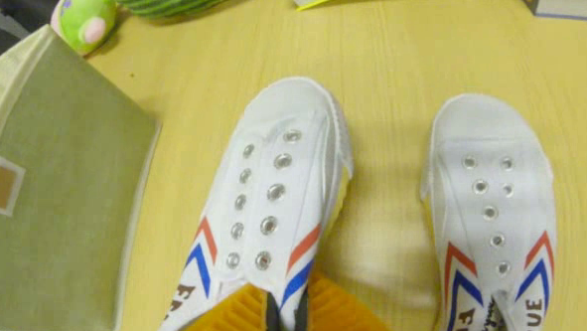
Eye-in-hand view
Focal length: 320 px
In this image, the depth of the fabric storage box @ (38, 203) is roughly 18.6 cm.
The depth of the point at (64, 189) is 21.1 cm.
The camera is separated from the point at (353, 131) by 25.8 cm.
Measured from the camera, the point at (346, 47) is 30.1 cm away.
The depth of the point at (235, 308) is 10.9 cm.
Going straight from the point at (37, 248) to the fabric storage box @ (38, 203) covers 4.1 cm.
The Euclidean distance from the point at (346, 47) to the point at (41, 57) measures 28.5 cm.
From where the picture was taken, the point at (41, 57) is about 17.7 cm away.
